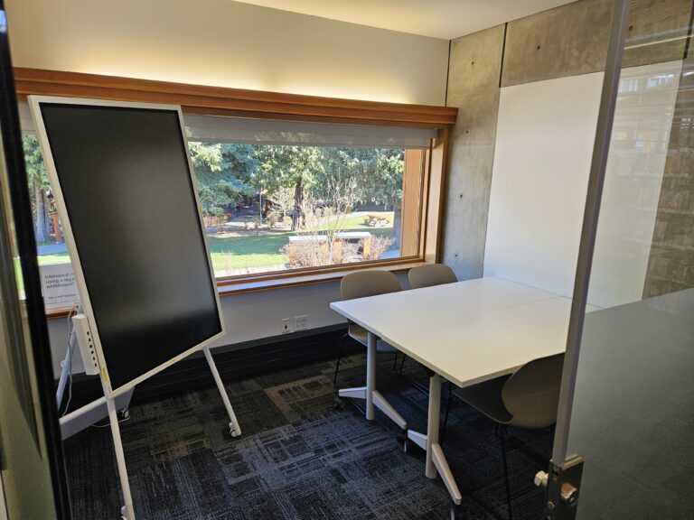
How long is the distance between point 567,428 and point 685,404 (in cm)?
54

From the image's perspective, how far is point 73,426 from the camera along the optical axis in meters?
2.30

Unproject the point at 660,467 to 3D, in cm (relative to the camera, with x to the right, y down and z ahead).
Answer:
(83, 55, 116)

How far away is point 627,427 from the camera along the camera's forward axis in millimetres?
1100

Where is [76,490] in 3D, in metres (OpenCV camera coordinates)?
(-1.37, 1.17, 2.19)

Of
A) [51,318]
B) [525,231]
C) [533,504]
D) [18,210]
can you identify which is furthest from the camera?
[525,231]

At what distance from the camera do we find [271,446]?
2.56 meters

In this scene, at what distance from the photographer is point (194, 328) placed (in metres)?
2.36

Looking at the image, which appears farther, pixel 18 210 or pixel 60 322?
pixel 60 322

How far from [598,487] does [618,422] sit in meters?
0.17

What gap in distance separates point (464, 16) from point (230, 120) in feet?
6.10

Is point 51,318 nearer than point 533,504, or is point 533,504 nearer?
point 533,504

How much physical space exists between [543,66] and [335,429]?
2855 millimetres

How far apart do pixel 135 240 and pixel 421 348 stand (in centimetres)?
146

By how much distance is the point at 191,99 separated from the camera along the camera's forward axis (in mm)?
2768

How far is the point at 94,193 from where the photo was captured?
190 centimetres

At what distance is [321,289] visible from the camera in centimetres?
364

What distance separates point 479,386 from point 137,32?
289cm

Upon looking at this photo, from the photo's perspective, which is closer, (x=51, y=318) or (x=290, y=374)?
(x=51, y=318)

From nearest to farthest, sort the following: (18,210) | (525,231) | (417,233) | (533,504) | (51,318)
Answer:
(18,210) → (533,504) → (51,318) → (525,231) → (417,233)

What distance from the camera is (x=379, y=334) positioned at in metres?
2.32

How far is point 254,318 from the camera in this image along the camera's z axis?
336 centimetres

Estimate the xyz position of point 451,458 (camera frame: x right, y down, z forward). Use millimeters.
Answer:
(588, 1118, 2447)
